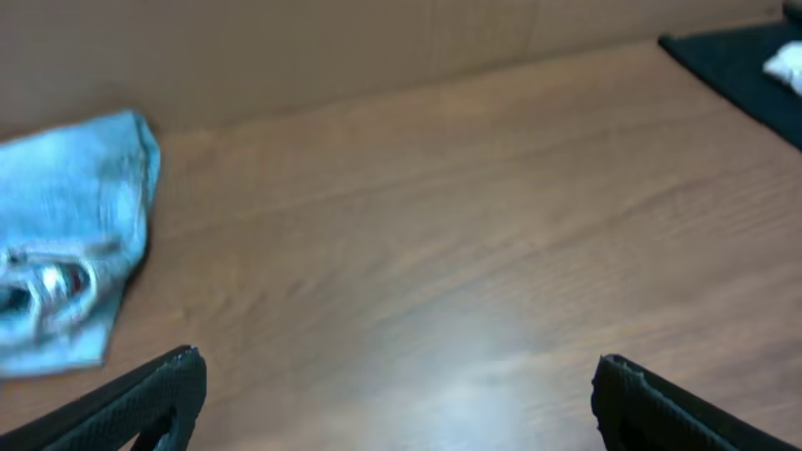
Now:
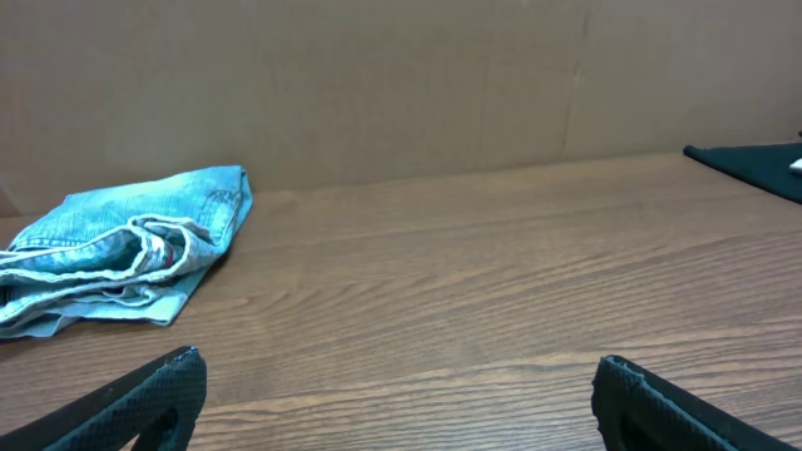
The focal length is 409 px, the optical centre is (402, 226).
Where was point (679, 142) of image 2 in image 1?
[655, 26]
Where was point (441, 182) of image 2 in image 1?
[387, 103]
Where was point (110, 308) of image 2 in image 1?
[24, 363]
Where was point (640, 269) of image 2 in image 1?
[597, 236]
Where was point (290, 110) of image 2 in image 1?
[179, 32]
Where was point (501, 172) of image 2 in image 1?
[456, 82]
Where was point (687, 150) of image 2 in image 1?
[662, 41]
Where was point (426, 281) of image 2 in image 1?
[379, 270]
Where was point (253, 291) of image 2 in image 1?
[189, 300]
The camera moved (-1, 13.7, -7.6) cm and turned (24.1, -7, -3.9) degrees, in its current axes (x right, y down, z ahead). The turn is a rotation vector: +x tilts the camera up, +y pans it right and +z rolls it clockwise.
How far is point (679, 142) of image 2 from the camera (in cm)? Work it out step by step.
In image 1: (655, 26)
Lens distortion: small
Corrected for the turn = (655, 26) rotated by (-24.1, 7, 3.9) degrees = (707, 222)
Disparity in y = 222 − 142 = 80 px
Pixels from centre = 222 − 226 = -4 px
Depth = (focal length × move down − pixels from centre × move ahead) / disparity = (409 × 13.7 − (-4) × (-7.6)) / 80 = (5603.3 − 30.4) / 80 = 5572.9 / 80 = 69.7 cm
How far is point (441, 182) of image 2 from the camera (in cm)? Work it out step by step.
In image 1: (387, 103)
Lens distortion: small
Corrected for the turn = (387, 103) rotated by (-24.1, 7, 3.9) degrees = (440, 280)
Disparity in y = 280 − 182 = 98 px
Pixels from centre = 280 − 226 = 54 px
Depth = (focal length × move down − pixels from centre × move ahead) / disparity = (409 × 13.7 − 54 × (-7.6)) / 98 = (5603.3 − (-410.4)) / 98 = 6013.7 / 98 = 61.4 cm
